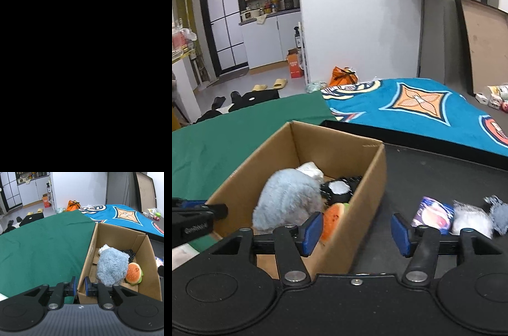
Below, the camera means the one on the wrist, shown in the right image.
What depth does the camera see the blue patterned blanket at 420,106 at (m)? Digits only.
0.508
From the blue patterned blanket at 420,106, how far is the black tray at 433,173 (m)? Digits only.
0.255
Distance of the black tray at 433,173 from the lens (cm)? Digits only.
33.2
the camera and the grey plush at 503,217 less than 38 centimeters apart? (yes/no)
yes
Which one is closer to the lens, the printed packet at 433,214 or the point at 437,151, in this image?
printed packet at 433,214
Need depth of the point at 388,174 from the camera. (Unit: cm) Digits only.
34.6
